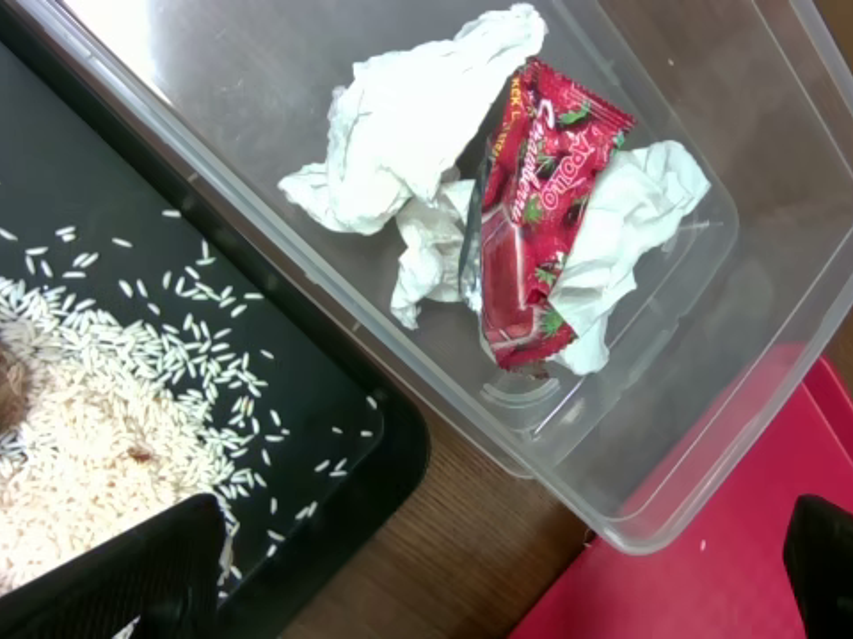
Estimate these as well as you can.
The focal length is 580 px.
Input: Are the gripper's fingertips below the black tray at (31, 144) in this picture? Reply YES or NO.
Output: YES
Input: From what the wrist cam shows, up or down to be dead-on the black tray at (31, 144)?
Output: Up
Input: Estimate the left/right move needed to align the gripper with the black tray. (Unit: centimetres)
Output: 17 centimetres to the left
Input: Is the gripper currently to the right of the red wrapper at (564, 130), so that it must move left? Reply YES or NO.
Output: NO
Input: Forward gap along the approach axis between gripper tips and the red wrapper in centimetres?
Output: 18 centimetres
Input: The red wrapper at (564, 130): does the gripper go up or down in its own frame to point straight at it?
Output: Up
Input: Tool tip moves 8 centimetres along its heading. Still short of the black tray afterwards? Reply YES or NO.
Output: YES
